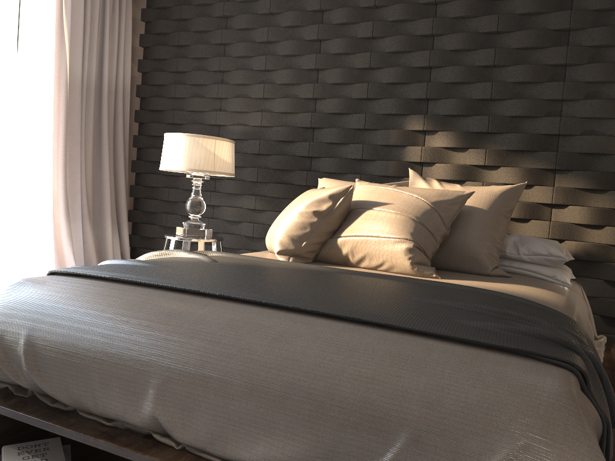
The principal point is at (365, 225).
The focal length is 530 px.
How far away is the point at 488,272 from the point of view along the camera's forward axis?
2.44 m

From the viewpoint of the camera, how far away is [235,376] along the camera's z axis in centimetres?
126

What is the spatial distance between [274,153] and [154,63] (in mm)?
1343

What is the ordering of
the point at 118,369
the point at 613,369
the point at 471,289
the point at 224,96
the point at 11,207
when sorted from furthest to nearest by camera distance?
the point at 224,96
the point at 11,207
the point at 613,369
the point at 471,289
the point at 118,369

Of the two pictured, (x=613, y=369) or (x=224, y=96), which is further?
(x=224, y=96)

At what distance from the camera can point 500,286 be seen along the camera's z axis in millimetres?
2184

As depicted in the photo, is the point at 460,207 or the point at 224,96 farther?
the point at 224,96

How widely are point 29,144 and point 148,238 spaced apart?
110cm

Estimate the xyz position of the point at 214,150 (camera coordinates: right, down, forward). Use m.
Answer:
(-0.92, -0.45, 3.22)

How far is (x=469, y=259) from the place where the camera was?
8.09 ft

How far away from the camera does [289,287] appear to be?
1.68 meters

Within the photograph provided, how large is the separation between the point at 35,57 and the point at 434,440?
360 cm

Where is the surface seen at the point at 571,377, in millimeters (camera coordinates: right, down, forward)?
(469, 347, 1205)

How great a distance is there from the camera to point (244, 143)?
3.85 meters

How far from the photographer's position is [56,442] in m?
1.66

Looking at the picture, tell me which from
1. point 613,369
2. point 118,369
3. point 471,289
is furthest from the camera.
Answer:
point 613,369

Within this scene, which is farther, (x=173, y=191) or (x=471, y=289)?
(x=173, y=191)

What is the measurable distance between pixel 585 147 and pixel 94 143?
3446 millimetres

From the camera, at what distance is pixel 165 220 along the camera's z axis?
409 centimetres

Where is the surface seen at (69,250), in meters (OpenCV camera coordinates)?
(-2.03, 0.17, 3.62)

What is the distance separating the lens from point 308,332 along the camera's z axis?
1.34 metres

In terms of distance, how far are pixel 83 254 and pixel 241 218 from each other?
1.16 m
